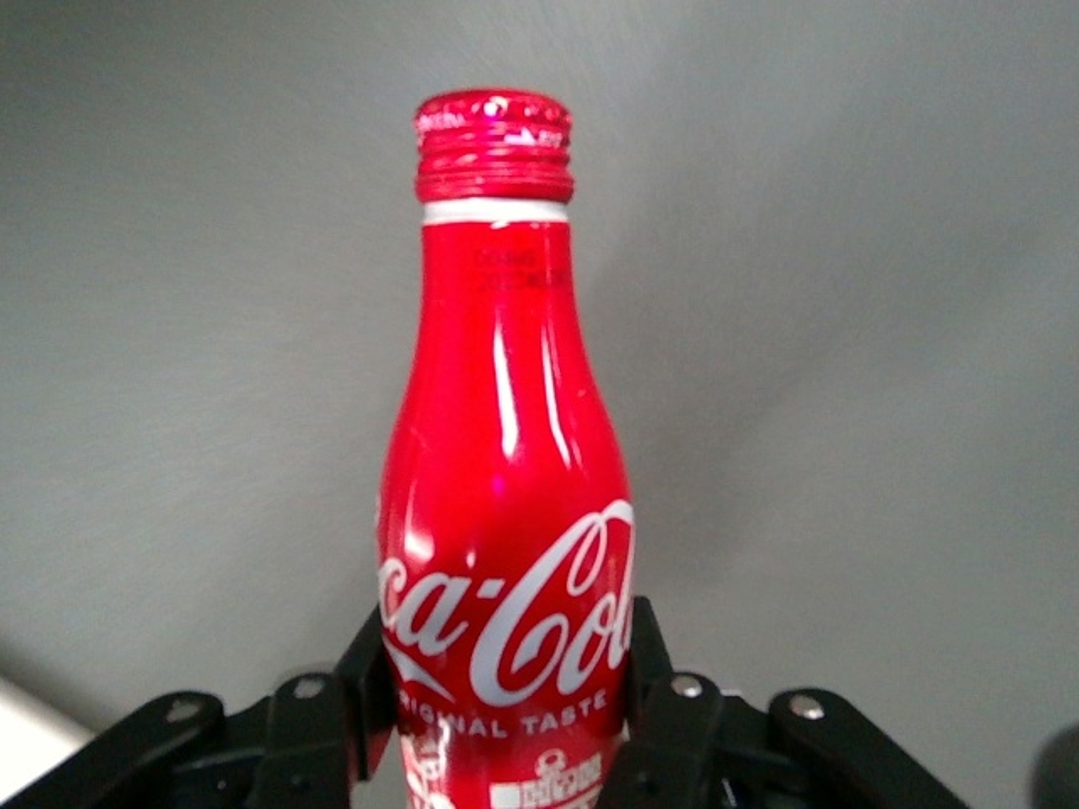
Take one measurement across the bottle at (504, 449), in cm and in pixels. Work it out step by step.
True span ≈ 4.0 cm
Edges: (390, 449), (617, 449)
Span in pixels = 617 − 390 = 227 px
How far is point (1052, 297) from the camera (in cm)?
26.7
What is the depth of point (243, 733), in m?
0.103
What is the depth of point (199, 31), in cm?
21.9
